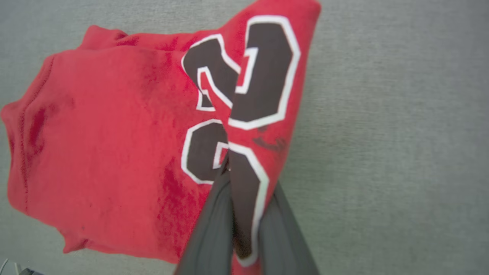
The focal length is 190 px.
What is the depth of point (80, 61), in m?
0.13
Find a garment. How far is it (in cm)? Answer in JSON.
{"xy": [128, 119], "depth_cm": 11.3}
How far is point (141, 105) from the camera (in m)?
0.11
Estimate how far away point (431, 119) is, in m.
0.12
